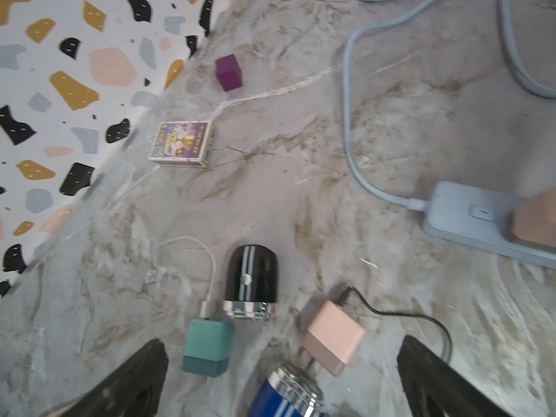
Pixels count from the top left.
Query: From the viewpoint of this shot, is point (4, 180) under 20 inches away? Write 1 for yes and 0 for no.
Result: 1
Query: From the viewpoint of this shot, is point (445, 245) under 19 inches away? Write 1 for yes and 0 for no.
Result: 1
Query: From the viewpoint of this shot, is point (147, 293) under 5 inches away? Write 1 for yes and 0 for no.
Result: 0
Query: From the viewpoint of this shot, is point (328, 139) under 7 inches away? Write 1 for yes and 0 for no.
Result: 0
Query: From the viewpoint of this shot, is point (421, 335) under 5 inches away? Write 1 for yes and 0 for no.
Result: 0
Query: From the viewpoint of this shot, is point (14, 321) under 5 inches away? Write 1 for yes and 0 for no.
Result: 0
